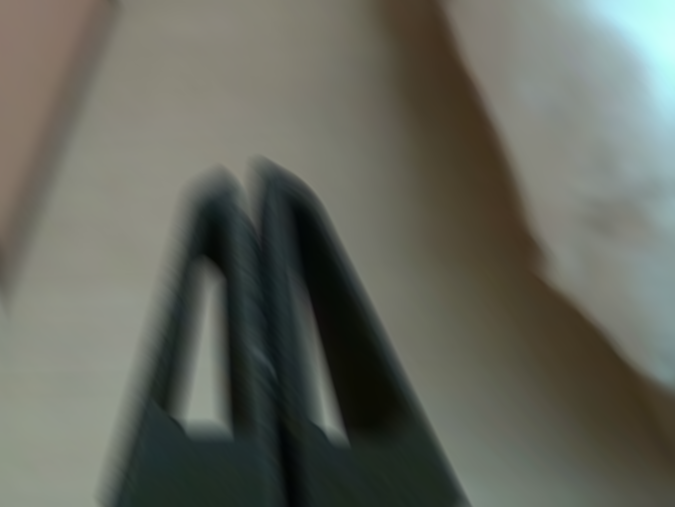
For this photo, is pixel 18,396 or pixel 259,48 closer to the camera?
Pixel 18,396

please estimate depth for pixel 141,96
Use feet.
5.3 feet

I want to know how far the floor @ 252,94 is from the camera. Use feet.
5.3 feet

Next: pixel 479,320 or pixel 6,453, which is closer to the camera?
Pixel 6,453

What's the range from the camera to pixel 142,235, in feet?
4.1 feet

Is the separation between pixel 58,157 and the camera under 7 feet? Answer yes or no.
Yes

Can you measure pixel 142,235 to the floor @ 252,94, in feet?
1.6 feet

